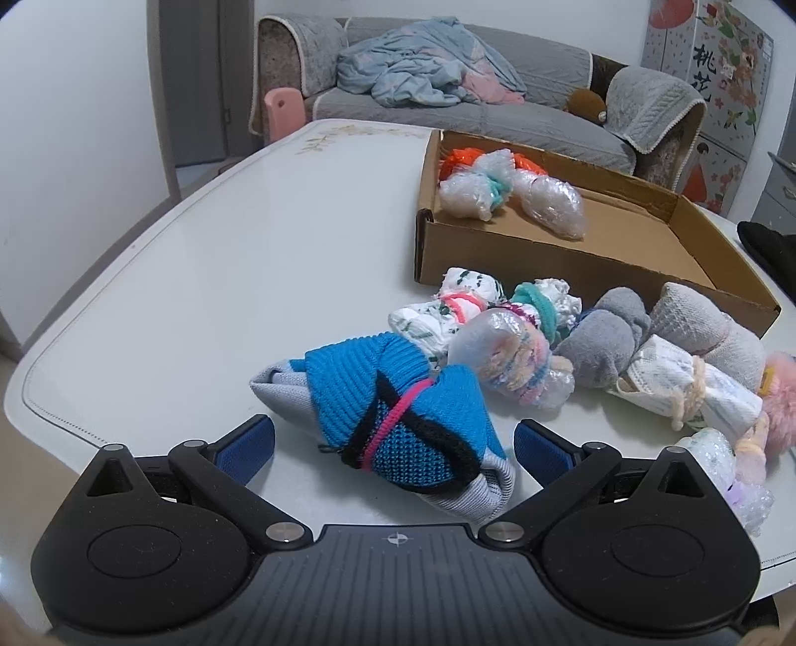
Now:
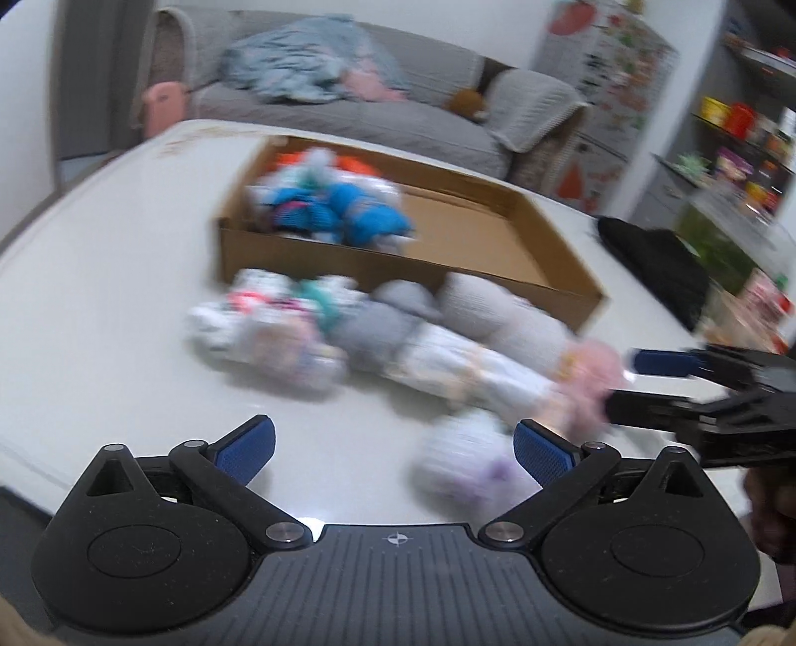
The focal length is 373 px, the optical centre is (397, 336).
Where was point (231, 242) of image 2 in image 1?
[434, 238]
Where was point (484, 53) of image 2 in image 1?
[592, 50]
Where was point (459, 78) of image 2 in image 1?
[573, 77]
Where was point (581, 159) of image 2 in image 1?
[702, 159]
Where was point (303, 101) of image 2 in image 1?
[426, 104]
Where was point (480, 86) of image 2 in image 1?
[593, 85]
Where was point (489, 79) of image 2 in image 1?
[602, 77]
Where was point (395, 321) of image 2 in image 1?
[626, 332]
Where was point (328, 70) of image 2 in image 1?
[446, 72]
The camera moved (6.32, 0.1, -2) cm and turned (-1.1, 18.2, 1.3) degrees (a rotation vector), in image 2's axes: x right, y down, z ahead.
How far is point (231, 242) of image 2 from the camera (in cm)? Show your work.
In image 1: (434, 238)
Lens distortion: too large to triangulate
Depth ≈ 23.5 cm
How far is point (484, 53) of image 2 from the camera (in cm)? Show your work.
In image 1: (592, 50)
Lens distortion: too large to triangulate
Depth ≈ 148.3 cm
